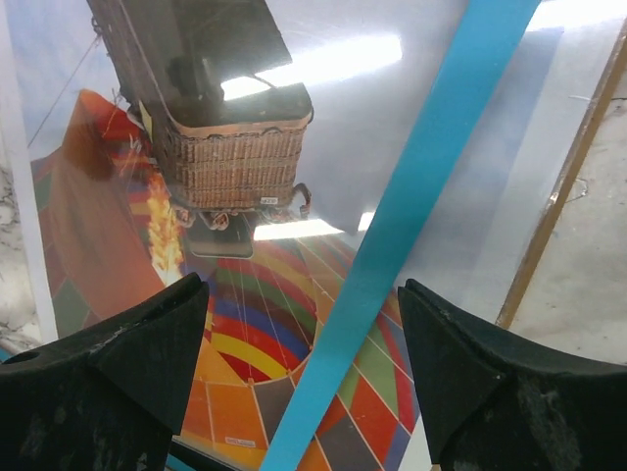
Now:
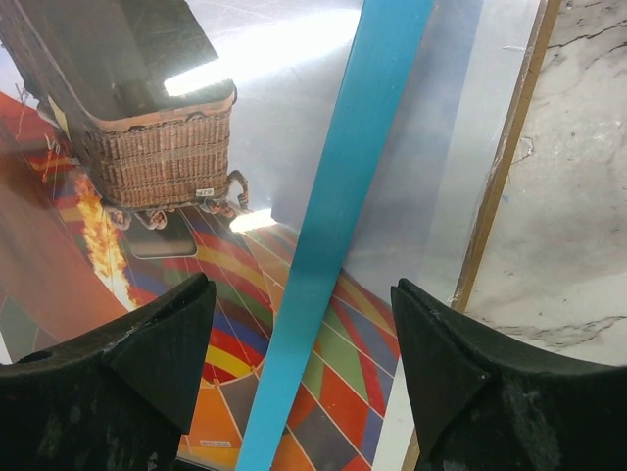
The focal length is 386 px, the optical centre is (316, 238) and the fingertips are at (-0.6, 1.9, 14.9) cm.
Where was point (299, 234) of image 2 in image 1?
[358, 247]
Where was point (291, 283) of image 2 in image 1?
[343, 295]
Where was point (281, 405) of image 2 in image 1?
[313, 412]
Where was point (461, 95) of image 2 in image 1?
[524, 136]
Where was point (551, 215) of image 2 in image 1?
[598, 254]
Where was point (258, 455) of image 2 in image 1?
[283, 459]
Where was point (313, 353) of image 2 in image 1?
[352, 365]
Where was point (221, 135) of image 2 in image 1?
[293, 150]
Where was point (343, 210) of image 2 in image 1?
[403, 231]
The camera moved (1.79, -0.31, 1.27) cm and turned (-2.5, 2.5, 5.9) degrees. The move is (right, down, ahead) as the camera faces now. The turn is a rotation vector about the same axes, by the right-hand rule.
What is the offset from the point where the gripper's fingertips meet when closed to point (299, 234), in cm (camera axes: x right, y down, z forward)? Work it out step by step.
Same point in image 1: (358, 247)
Lens distortion: small
With the camera's turn undone = (358, 247) rotated by (2.5, -2.5, -5.9) degrees = (341, 227)
Parallax in x = 341 - 299 = 42 px
Pixels from centre = 341 - 316 = 25 px
Depth = (focal length * move right - pixels from centre * move ahead) / parallax = (386 * 1.79 - 25 * 1.27) / 42 = (690.94 - 31.75) / 42 = 659.19 / 42 = 15.7 cm
Right of the camera = (x - centre x) * depth / focal length = (299 - 316) * 15.7 / 386 = -0.7 cm
Down from the camera = (y - centre y) * depth / focal length = (234 - 238) * 15.7 / 386 = -0.2 cm
Offset = (right, down, depth) - fingertips = (-0.7, -0.2, 15.7) - (-0.6, 1.9, 14.9) = (-0.1, -2.1, 0.8) cm
If I closed now, would that point be between the fingertips? no
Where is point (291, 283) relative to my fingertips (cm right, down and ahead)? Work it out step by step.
Same point in image 1: (343, 295)
Lens distortion: small
With the camera's turn undone = (343, 295) rotated by (2.5, -2.5, -5.9) degrees = (331, 276)
Parallax in x = 331 - 291 = 40 px
Pixels from centre = 331 - 316 = 15 px
Depth = (focal length * move right - pixels from centre * move ahead) / parallax = (386 * 1.79 - 15 * 1.27) / 40 = (690.94 - 19.05) / 40 = 671.89 / 40 = 16.8 cm
Right of the camera = (x - centre x) * depth / focal length = (291 - 316) * 16.8 / 386 = -1.1 cm
Down from the camera = (y - centre y) * depth / focal length = (283 - 238) * 16.8 / 386 = 2.0 cm
Offset = (right, down, depth) - fingertips = (-1.1, 2.0, 16.8) - (-0.6, 1.9, 14.9) = (-0.5, 0.1, 1.9) cm
If I closed now, would that point be between the fingertips? maybe
